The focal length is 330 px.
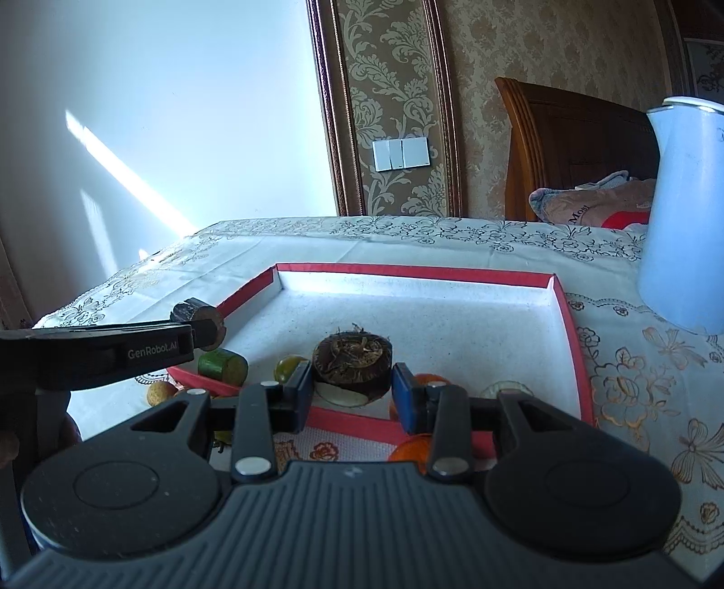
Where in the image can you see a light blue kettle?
(683, 204)

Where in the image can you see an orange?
(426, 378)

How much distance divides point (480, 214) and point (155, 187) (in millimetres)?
1103

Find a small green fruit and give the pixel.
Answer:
[290,367]

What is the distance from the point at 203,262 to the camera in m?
0.57

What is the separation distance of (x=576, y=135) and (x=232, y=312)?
1.39 m

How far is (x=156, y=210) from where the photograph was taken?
0.88 meters

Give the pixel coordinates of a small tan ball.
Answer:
[161, 392]

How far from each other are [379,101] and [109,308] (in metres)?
0.85

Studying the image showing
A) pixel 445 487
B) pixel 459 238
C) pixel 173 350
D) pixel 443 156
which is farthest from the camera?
pixel 443 156

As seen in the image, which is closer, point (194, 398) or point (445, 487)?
point (445, 487)

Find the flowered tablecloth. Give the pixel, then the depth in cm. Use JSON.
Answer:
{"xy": [634, 363], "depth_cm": 20.4}

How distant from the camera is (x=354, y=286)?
37.2 centimetres

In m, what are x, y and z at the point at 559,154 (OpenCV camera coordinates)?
(0.773, -0.492, 1.010)

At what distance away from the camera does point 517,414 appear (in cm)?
7.0

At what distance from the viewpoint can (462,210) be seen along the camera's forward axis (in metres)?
1.10

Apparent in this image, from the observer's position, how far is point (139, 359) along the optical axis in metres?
0.12

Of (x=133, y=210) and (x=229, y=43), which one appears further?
(x=133, y=210)

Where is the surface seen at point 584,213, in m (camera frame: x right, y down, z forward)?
(0.692, -0.217, 0.810)

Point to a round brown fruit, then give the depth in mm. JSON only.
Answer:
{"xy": [352, 360], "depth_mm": 134}

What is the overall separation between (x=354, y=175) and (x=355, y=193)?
0.170ft

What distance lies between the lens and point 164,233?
3.009 ft

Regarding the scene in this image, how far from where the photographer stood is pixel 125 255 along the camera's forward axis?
0.91 m
